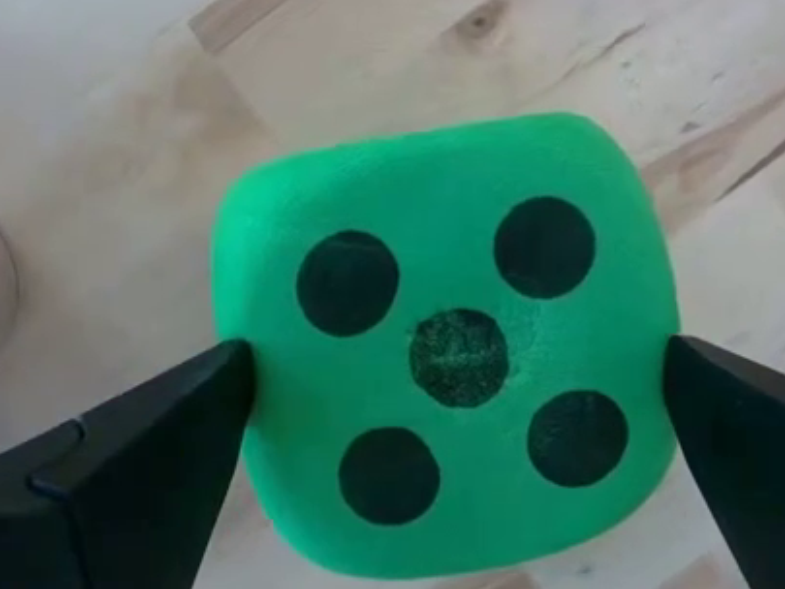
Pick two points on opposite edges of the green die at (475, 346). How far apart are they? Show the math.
Physical span ≈ 7.3 cm
Endpoints: (260, 383), (675, 313)
Span in the image = √((675 - 260)² + (383 - 313)²) = 421 px
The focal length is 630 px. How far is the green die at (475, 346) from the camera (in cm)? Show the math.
Depth = focal length · physical span / span in the image = 630 · 7.3 / 421 = 10.9 cm
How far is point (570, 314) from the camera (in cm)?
10.8
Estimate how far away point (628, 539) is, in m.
0.180
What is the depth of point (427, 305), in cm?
10.7
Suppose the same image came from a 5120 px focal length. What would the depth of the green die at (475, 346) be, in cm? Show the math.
Depth = focal length · physical span / span in the image = 5120 · 7.3 / 421 = 88.8 cm
